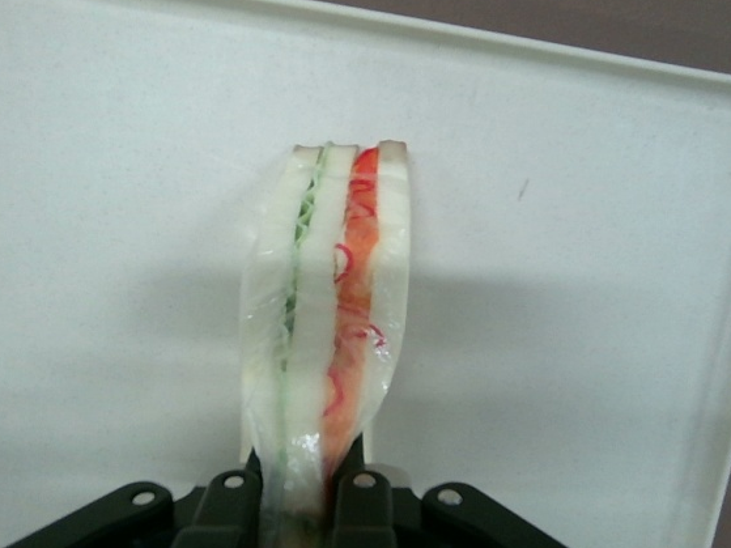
Prompt: For this photo, is the wrapped wedge at (330, 313) or the tray floor at (88, 221) closer to the camera?
Response: wrapped wedge

Prompt: Tell me the distance between the camera and the spot at (368, 178). I need it in centimetres.
Response: 17.1

Prompt: Say the depth of the spot at (171, 140). I need it in centimetres.
Response: 19.3

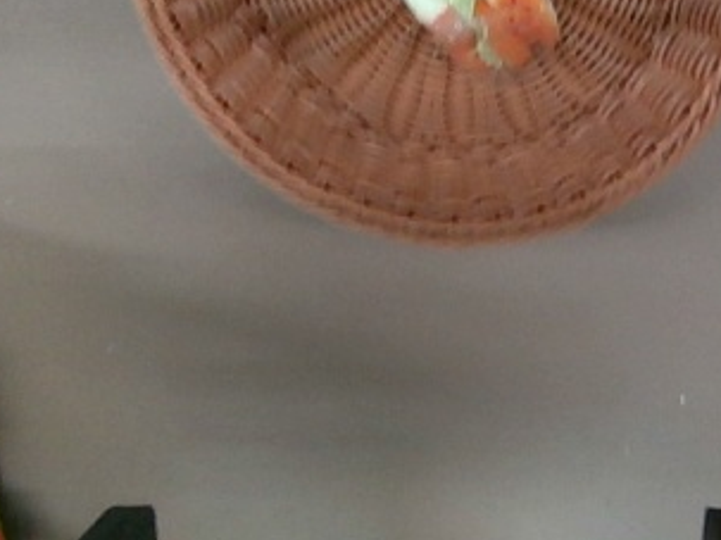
Prompt: For this photo, is the spot at (293, 98) or the spot at (417, 515) closer to the camera?
Response: spot at (293, 98)

Prompt: Tell me the distance between the camera and the basket at (212, 3). I need it in centimetres.
Response: 45.2

Prompt: Say the depth of the spot at (63, 308). I need it in centimetres.
Response: 58.5

